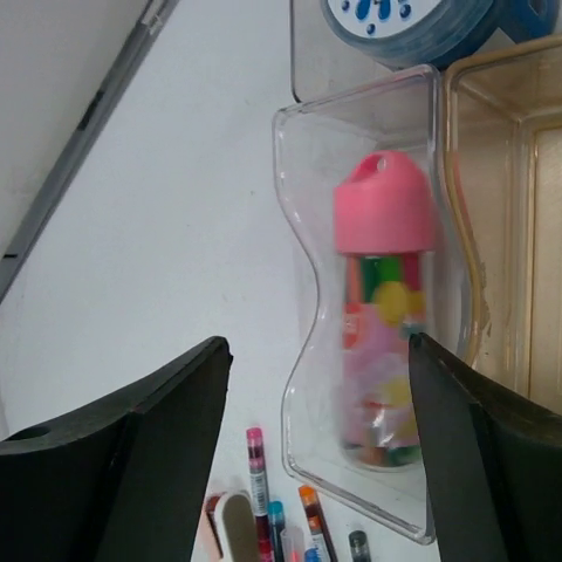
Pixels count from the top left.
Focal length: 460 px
Which border of the image, right or left, is nearer to the blue-lidded tub at (404, 34)?
1) right
2) left
1)
Suppose you trimmed away the left half of the picture. Would most of the pink cap at (383, 201) remain?
1) no
2) yes
2)
